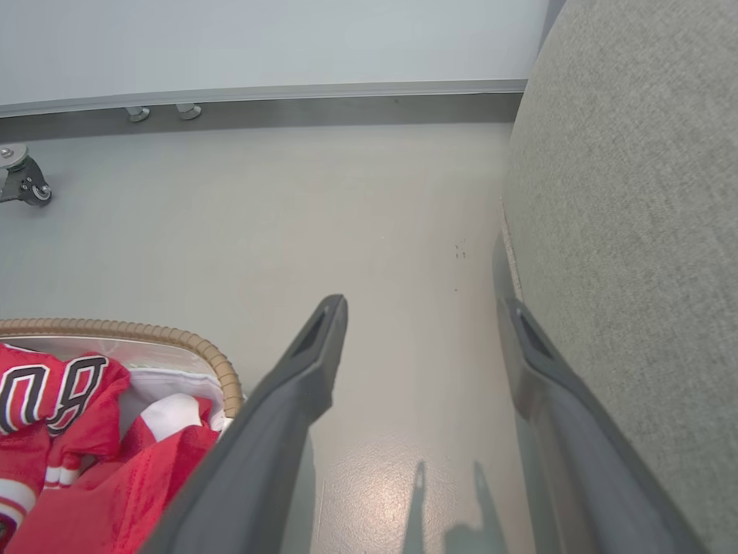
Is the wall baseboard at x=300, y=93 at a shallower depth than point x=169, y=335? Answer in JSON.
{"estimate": false}

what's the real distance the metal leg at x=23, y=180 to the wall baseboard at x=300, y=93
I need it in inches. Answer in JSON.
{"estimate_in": 15.6}

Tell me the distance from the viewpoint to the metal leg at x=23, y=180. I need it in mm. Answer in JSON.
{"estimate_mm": 542}

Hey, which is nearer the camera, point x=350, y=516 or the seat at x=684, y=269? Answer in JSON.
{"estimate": "seat at x=684, y=269"}

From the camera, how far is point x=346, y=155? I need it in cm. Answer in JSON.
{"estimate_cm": 57.1}

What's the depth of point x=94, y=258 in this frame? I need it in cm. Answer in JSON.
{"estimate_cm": 51.3}

